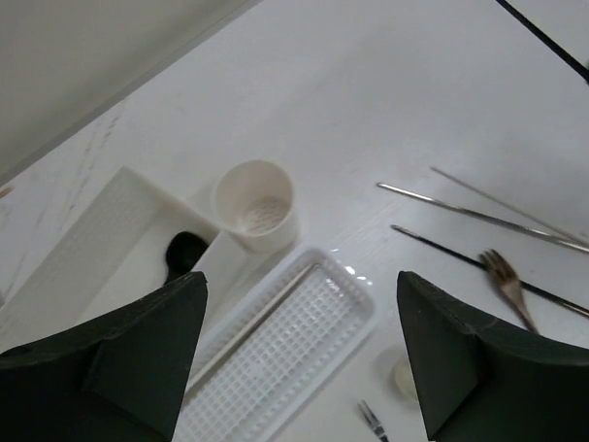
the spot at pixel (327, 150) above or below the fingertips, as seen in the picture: above
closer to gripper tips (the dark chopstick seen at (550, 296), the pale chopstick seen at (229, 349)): pale chopstick
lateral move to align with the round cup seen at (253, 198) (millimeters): left by 59
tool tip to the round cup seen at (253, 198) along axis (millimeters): 218
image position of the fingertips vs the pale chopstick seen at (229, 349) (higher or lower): higher
